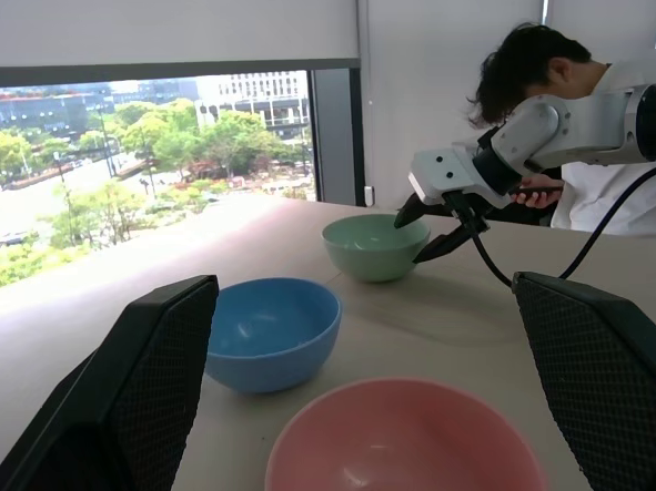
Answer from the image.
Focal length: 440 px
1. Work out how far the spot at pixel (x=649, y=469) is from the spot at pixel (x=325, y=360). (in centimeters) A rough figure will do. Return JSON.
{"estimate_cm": 32}
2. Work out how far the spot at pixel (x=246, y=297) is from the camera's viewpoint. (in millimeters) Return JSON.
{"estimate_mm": 442}
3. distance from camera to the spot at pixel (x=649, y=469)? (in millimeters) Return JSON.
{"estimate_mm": 61}
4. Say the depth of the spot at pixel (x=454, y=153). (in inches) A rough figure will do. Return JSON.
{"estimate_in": 16}
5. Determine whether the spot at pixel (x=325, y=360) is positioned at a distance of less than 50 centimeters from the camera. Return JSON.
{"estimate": true}
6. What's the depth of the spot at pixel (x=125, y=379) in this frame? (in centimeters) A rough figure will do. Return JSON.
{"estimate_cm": 6}
